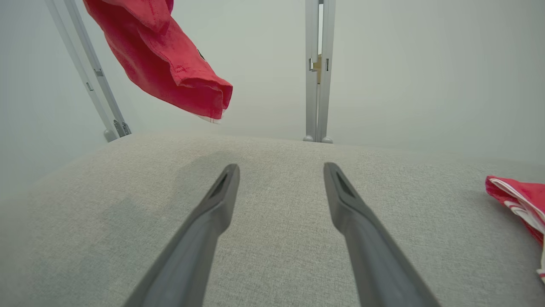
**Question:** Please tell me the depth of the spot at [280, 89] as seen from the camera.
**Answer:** About 730 millimeters from the camera.

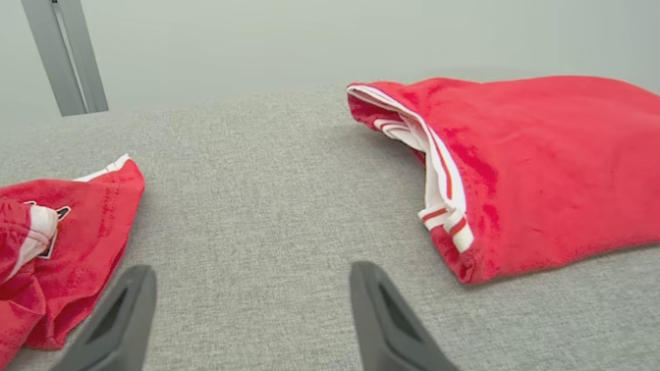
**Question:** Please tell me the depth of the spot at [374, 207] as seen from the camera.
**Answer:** About 290 millimeters from the camera.

